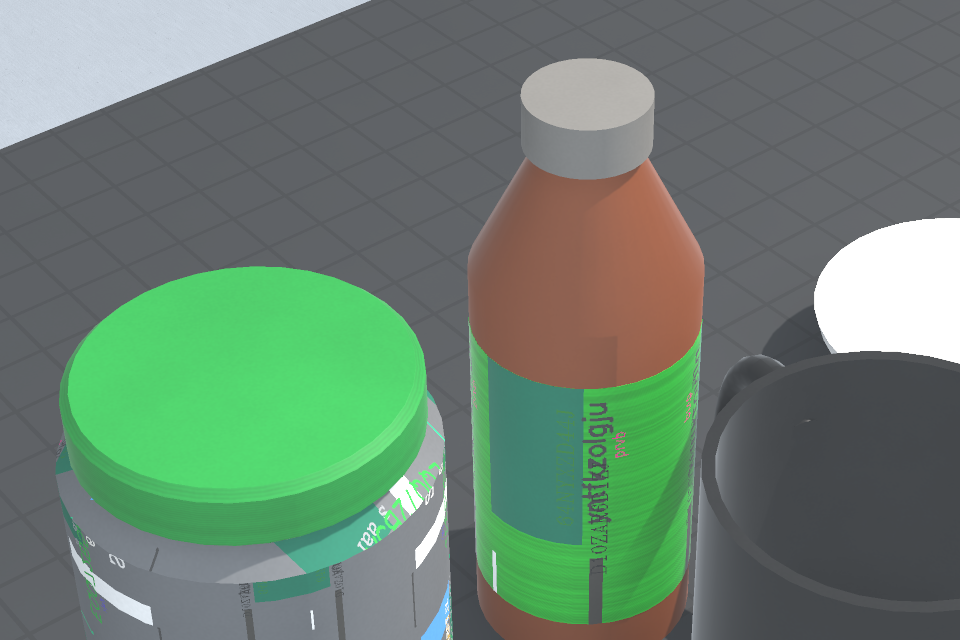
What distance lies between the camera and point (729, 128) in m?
0.77

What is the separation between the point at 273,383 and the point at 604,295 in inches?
3.73

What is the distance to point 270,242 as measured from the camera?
72.0 centimetres

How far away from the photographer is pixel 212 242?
28.36 inches

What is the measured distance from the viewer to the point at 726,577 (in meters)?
0.47

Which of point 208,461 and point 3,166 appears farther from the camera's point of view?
point 3,166

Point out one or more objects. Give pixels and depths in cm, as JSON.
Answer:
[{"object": "jar", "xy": [255, 466], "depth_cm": 42.2}]

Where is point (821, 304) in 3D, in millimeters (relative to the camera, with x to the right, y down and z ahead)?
(99, -4, 646)

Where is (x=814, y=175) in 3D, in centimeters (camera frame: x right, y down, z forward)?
(11.2, -4.8, 74.3)

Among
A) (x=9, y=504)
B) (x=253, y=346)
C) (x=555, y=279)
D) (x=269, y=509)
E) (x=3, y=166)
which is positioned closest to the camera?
(x=269, y=509)

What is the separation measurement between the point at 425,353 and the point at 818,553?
169mm

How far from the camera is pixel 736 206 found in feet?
2.40

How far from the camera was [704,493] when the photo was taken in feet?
1.56

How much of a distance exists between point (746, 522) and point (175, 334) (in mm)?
149

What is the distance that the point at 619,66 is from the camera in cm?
50.7

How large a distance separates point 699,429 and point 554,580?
10.5 cm

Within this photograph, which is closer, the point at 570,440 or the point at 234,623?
the point at 234,623

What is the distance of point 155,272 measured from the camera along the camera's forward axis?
2.324 feet
